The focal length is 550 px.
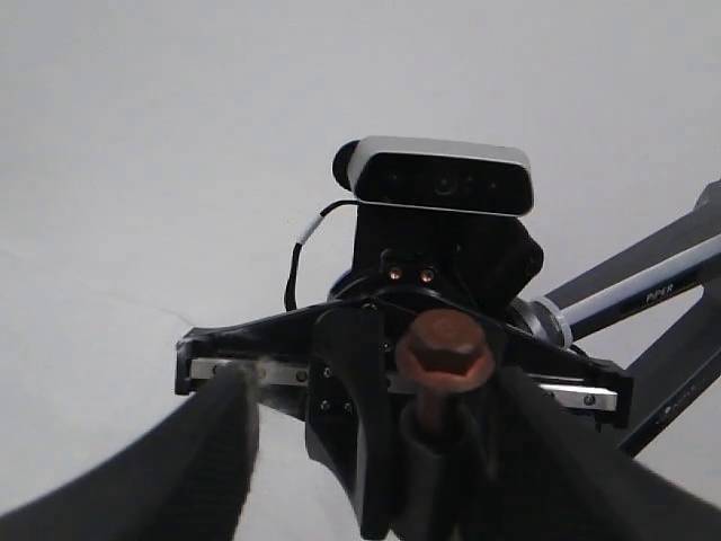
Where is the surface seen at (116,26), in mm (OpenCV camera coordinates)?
(-248, -223, 570)

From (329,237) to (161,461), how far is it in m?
0.58

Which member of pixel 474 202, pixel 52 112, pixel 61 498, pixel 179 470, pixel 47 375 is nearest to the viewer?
pixel 61 498

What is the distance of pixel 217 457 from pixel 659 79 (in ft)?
1.90

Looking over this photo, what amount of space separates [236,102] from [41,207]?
271 millimetres

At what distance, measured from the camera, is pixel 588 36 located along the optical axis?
535mm

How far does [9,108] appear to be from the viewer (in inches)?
24.09

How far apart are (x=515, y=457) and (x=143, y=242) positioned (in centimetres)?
62.6

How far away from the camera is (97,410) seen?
1.698ft

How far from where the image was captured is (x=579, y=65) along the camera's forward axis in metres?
0.55

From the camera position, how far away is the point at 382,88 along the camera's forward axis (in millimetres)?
580

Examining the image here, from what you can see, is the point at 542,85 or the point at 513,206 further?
the point at 542,85

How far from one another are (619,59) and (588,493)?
21.59 inches

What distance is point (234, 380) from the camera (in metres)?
0.12

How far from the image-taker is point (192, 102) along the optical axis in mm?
597

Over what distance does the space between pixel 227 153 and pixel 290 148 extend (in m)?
0.07

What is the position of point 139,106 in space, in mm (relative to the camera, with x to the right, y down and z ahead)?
(-239, -150, 603)

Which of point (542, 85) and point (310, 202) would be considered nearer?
point (542, 85)

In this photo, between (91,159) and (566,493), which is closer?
(566,493)

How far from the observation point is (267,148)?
61.4cm

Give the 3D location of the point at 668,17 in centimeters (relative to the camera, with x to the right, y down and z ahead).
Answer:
(28.4, -21.2, 52.0)

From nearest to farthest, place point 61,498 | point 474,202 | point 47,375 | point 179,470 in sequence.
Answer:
point 61,498, point 179,470, point 474,202, point 47,375

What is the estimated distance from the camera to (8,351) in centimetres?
54.0
